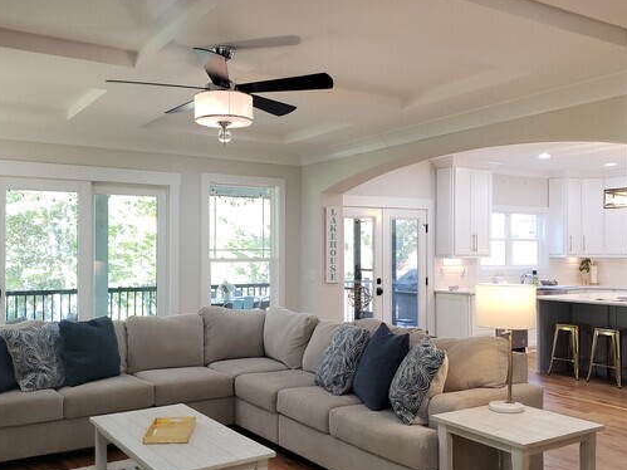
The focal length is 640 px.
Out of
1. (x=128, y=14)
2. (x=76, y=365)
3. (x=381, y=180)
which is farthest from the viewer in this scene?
(x=381, y=180)

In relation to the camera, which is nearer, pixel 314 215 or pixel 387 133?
pixel 387 133

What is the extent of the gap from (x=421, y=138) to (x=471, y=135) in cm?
61

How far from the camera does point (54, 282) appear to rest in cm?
602

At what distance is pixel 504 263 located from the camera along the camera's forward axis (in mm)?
9581

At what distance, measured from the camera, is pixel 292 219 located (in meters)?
7.56

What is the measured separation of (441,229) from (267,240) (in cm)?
277

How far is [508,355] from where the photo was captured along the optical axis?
12.1ft

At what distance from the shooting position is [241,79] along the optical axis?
4394mm

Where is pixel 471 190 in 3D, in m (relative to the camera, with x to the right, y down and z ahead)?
(2.20, -0.62, 8.94)

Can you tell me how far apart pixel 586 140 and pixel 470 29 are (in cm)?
159

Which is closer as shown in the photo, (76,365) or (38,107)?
(76,365)

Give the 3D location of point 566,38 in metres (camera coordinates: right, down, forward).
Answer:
(1.36, -1.06, 3.49)

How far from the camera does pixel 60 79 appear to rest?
4228 millimetres

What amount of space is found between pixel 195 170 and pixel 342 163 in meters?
1.60

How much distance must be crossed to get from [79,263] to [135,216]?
0.78m

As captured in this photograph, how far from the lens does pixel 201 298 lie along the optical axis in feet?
22.6

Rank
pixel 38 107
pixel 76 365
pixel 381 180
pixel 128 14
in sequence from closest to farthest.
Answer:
1. pixel 128 14
2. pixel 76 365
3. pixel 38 107
4. pixel 381 180

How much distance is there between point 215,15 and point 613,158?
709cm

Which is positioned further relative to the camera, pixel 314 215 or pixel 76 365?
pixel 314 215

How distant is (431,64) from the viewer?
4.31 metres

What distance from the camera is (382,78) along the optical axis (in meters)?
4.62

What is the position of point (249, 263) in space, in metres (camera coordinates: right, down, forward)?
(-0.74, 0.32, 7.28)
